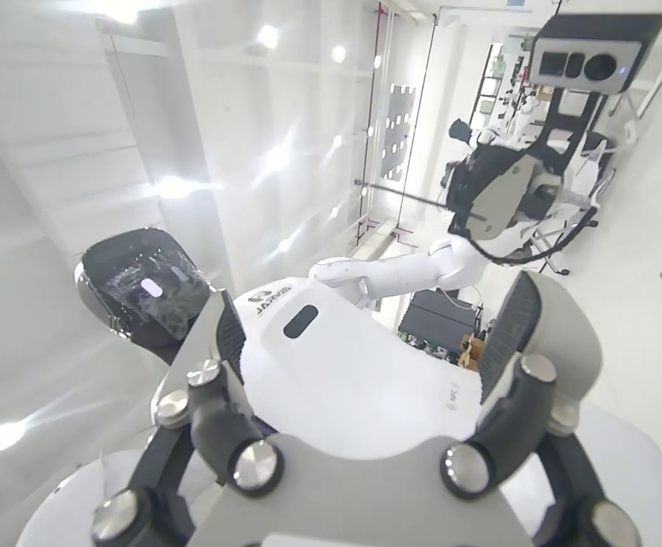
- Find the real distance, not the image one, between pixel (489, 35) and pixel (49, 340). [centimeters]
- 961.3 centimeters
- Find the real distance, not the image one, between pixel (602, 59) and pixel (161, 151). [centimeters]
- 513.7 centimeters
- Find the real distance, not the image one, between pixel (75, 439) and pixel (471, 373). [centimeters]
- 577.4 centimeters
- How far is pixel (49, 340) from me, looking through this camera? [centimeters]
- 385.2 centimeters
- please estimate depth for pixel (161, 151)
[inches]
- 169.8 inches
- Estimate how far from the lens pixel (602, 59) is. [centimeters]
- 15.4 centimeters
